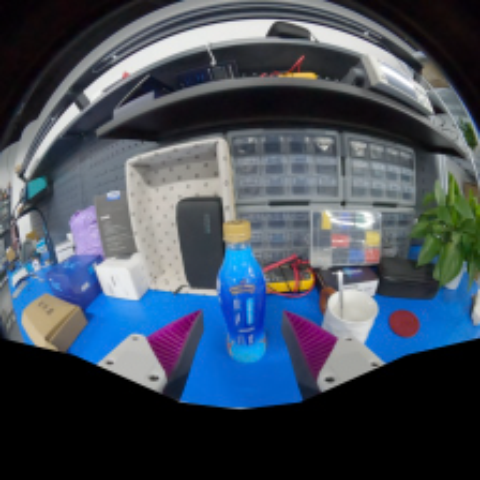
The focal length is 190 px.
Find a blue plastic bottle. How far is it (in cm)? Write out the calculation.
Pixel: (245, 298)
Edge pixels: (219, 291), (264, 291)
Size in the image = 264 - 219 = 45 px
True size ≈ 5.3 cm
Distance from the camera = focal length × true size / size in the image = 190 × 5.3 / 45 = 22.4 cm
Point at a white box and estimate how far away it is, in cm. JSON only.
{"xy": [123, 275], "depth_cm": 41.4}
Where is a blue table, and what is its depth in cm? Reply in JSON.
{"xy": [241, 380], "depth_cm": 22.7}
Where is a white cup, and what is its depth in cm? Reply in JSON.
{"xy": [350, 311], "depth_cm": 23.1}
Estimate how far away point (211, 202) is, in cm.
39.7
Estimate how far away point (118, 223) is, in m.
0.494
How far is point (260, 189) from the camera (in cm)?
46.5
